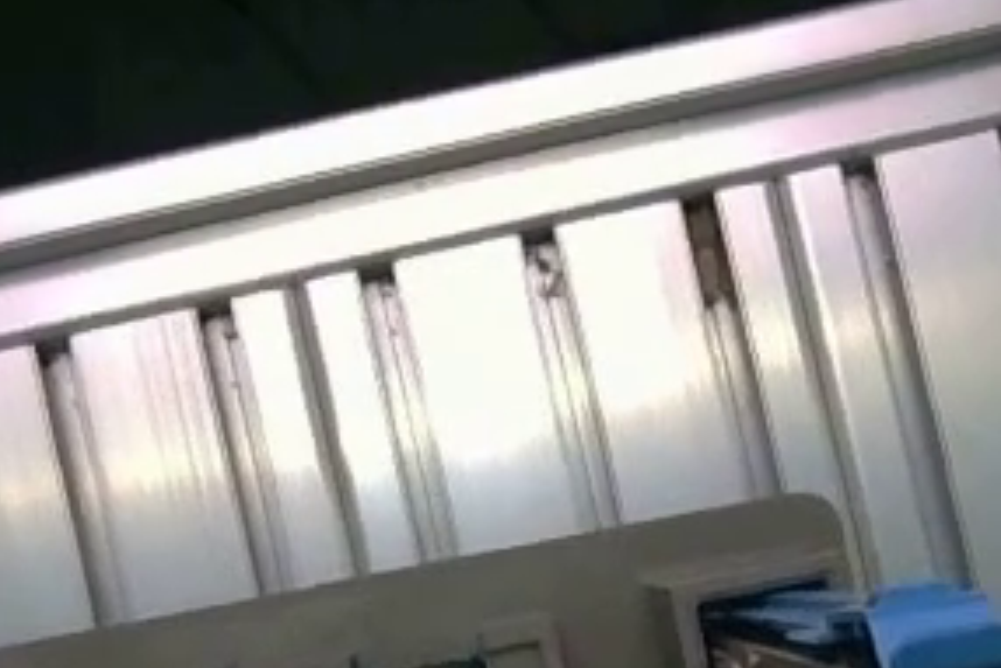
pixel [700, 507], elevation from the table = 0.0 cm
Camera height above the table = 33.6 cm
